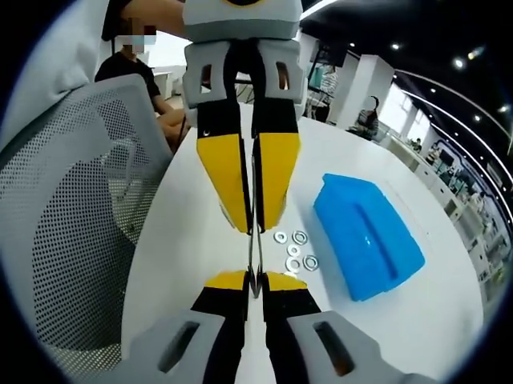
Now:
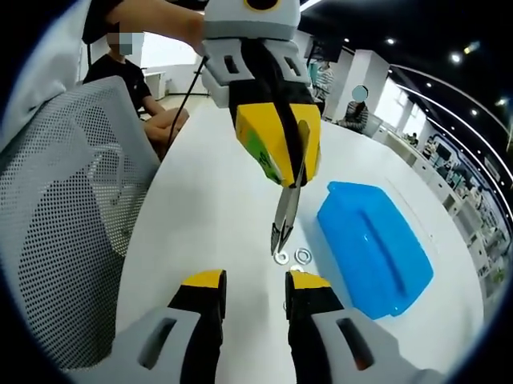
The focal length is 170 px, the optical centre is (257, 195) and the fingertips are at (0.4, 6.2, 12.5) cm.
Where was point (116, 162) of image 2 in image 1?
[126, 157]
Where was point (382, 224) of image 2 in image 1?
[376, 216]
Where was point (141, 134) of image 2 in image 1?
[157, 129]
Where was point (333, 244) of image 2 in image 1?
[328, 229]
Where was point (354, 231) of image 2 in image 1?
[349, 220]
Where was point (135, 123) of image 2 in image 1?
[153, 118]
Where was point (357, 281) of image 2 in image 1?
[349, 260]
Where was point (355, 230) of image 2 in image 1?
[349, 220]
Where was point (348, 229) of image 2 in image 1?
[343, 218]
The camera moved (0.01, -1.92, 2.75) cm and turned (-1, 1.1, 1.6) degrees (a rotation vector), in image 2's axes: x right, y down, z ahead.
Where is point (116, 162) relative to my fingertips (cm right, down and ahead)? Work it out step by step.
In image 1: (126, 157)
Lens distortion: too large to triangulate
Depth ≈ 16.3 cm
Right of the camera ≈ -18.6 cm
Down from the camera ≈ -4.4 cm
From the fingertips = (right, down, depth) - fingertips = (-18.6, -4.4, 16.3) - (0.4, 6.2, 12.5) = (-19.0, -10.6, 3.8) cm
Is that point where the fingertips would close? no
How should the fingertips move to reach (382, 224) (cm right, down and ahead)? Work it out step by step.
In image 1: (376, 216)
Lens distortion: too large to triangulate
Depth ≈ 20.6 cm
Right of the camera ≈ 19.3 cm
Down from the camera ≈ 4.5 cm
From the fingertips = (right, down, depth) - fingertips = (19.3, 4.5, 20.6) - (0.4, 6.2, 12.5) = (18.9, -1.7, 8.1) cm
Is that point where the fingertips would close? no
